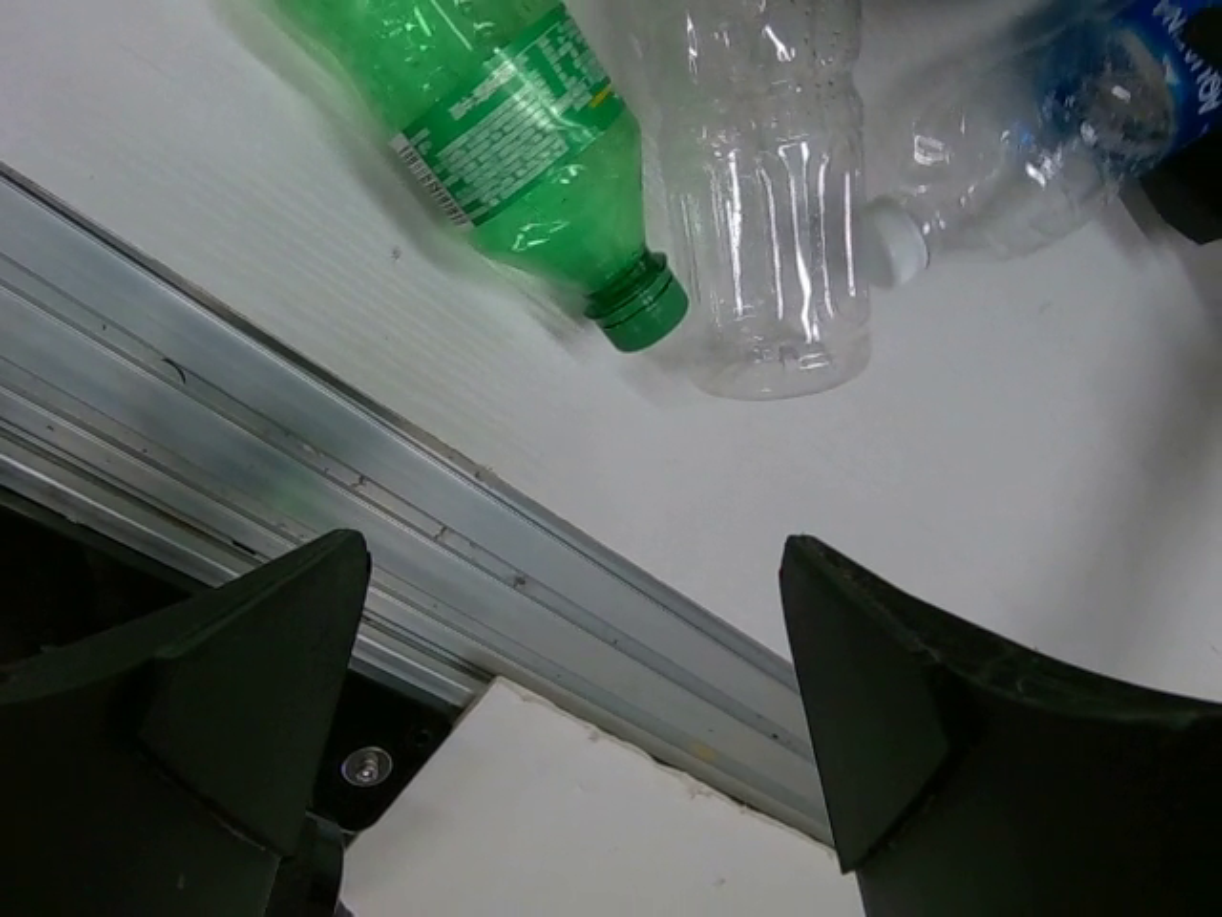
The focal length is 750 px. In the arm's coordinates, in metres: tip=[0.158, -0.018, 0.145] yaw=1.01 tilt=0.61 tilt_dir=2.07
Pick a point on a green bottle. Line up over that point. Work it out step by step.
Green bottle: pixel (499, 106)
Where the gripper would land: (462, 384)
Offset right in the image ≈ 0.006 m
Offset up in the image ≈ 0.088 m
Image right, in the arm's axes = (cos(yaw), sin(yaw)) = (cos(1.01), sin(1.01)) = (0.532, 0.847)
Image up, in the arm's axes = (-sin(yaw), cos(yaw)) = (-0.847, 0.532)
Move = offset right · image right + offset up · image up = 0.006 · (0.532, 0.847) + 0.088 · (-0.847, 0.532) = (-0.071, 0.052) m
New position = tip + move = (0.158, -0.018) + (-0.071, 0.052) = (0.087, 0.034) m
Distance to move = √((-0.071)² + 0.052²) = 0.088 m
Lined up to begin with (within 0.02 m)? 0.088 ≥ 0.02, so no
